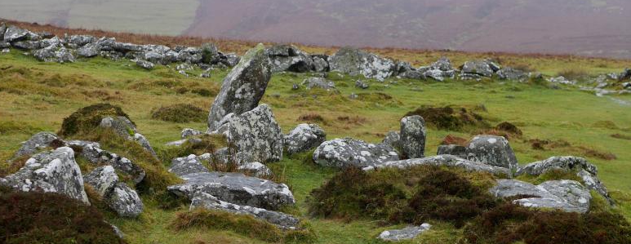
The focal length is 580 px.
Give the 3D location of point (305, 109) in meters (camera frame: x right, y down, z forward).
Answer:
(-0.51, -0.64, 30.05)

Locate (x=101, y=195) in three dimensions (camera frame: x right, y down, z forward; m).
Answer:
(-3.53, 1.21, 9.60)

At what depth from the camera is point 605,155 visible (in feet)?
72.4

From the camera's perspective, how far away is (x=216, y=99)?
20.9 meters

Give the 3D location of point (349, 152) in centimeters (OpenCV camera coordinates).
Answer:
(98, 86, 1643)

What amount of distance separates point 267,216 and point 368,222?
203 centimetres

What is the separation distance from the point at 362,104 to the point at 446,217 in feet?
74.4

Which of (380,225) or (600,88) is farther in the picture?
(600,88)

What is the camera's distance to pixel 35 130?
17886mm

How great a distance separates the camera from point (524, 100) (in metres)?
38.1

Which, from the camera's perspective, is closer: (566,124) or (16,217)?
(16,217)

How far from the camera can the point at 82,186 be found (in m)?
8.99

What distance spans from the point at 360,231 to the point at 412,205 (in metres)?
1.33

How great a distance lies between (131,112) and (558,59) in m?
55.4

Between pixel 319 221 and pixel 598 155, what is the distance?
49.8 feet

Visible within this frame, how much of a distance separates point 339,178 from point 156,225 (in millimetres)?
4668

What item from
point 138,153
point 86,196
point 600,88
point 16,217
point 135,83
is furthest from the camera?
point 600,88

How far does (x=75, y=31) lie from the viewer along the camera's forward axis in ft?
178

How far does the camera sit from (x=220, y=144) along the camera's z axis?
16991 millimetres

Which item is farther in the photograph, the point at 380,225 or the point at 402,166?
the point at 402,166

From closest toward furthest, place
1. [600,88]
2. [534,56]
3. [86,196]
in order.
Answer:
[86,196]
[600,88]
[534,56]

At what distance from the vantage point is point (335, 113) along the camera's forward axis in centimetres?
2922

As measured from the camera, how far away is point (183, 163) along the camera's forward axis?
14272 millimetres
